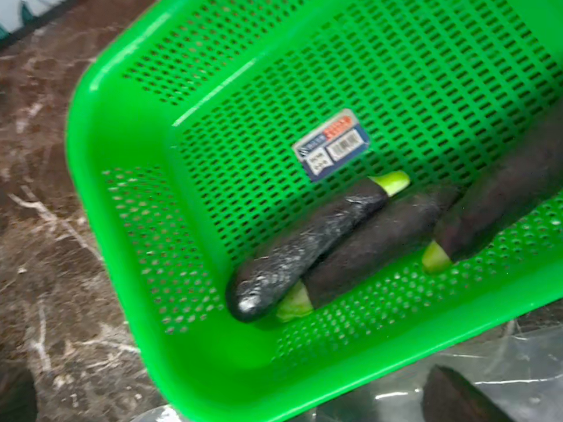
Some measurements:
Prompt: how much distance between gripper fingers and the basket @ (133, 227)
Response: About 0.219 meters.

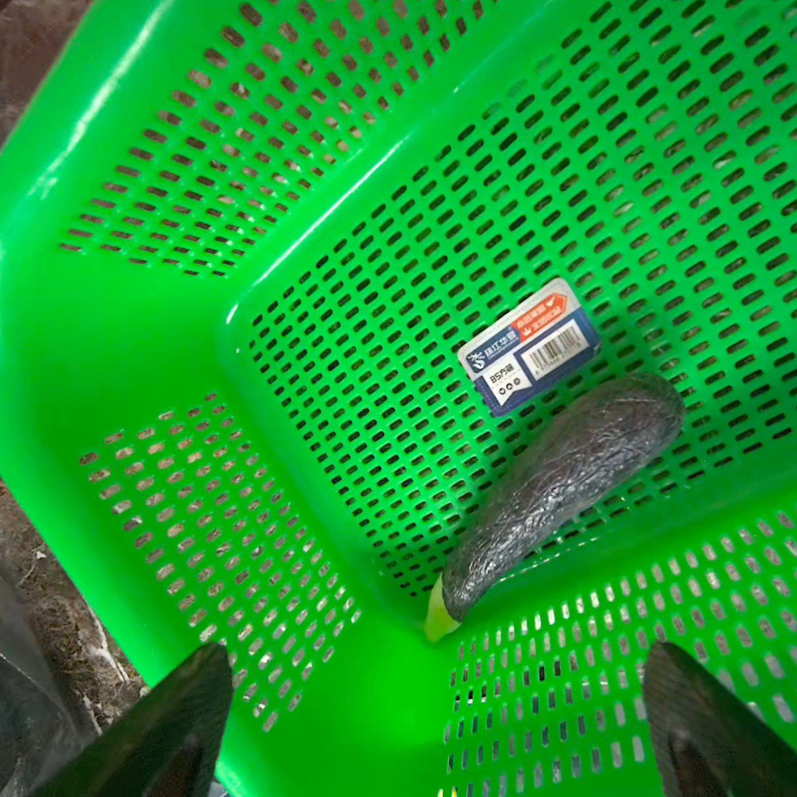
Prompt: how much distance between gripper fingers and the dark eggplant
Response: About 0.097 meters.

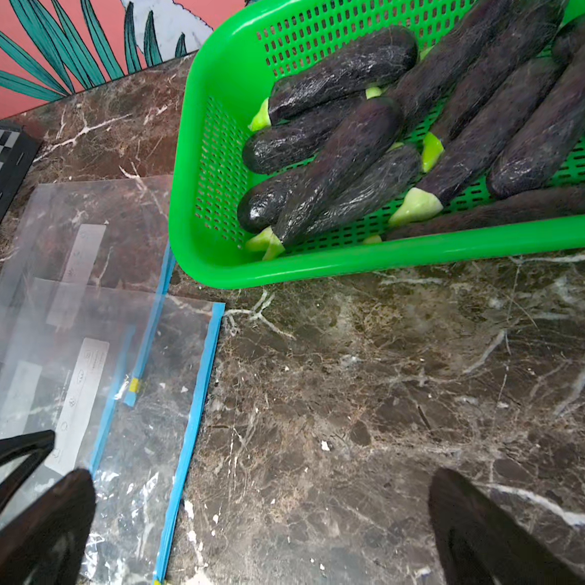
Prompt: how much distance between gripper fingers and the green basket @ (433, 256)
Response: About 0.161 meters.

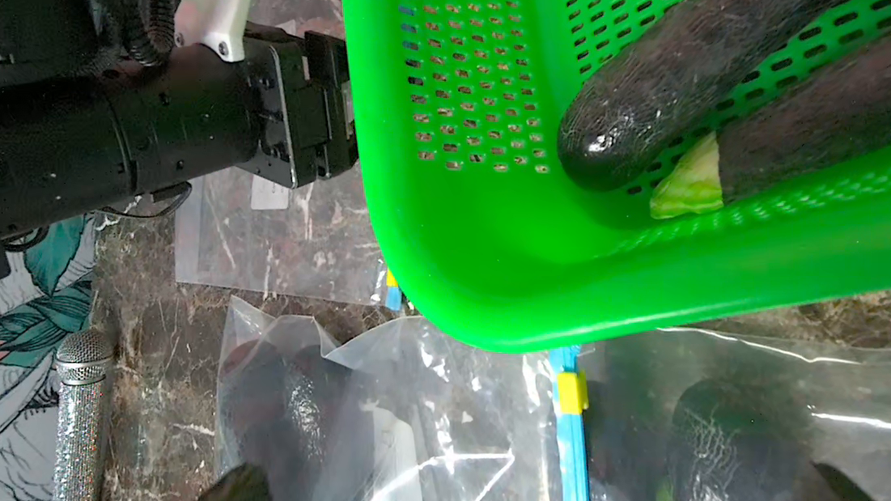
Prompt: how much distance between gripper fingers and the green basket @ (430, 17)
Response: About 0.181 meters.

